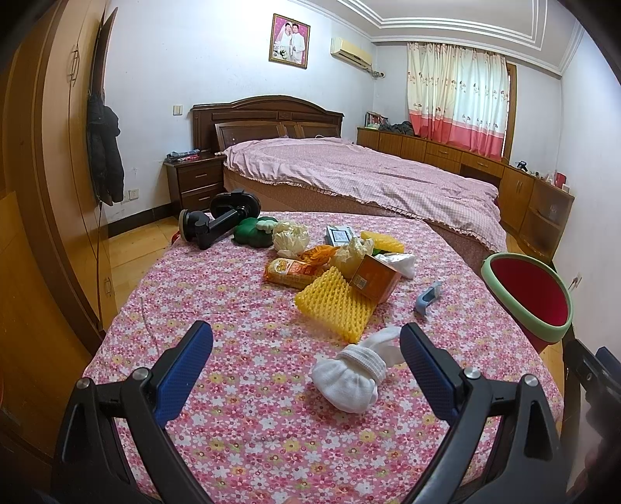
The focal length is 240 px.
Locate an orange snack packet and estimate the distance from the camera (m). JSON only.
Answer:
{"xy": [291, 271], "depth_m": 0.312}

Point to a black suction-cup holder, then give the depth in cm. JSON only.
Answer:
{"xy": [221, 221], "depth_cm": 40.6}

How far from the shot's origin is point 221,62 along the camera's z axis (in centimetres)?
154.6

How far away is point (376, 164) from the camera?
173.8 centimetres

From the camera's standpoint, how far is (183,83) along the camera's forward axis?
1423 millimetres

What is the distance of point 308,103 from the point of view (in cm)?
241.0

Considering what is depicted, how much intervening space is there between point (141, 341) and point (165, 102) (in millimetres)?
2068

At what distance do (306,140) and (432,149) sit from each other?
1.78 m

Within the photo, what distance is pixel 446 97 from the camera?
2.41 meters

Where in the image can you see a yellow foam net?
[334, 306]

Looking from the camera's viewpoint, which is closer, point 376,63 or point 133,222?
point 133,222

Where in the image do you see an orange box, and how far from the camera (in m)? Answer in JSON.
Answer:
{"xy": [375, 279], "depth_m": 0.266}

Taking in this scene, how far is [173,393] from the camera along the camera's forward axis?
0.07 metres

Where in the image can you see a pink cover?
(369,175)

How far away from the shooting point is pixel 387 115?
10.570 feet

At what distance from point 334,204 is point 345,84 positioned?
2.74m

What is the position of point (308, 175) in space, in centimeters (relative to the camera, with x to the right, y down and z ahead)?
(0.5, -45.0, 127.9)

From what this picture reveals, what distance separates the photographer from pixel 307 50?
81.16 inches

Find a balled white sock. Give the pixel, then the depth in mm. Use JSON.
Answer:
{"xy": [349, 372], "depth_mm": 173}

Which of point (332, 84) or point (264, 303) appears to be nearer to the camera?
point (264, 303)

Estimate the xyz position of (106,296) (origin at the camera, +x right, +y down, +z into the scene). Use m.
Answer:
(-0.893, 0.175, 0.767)

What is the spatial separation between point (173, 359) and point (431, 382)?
0.323 ft

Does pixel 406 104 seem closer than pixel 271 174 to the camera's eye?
No
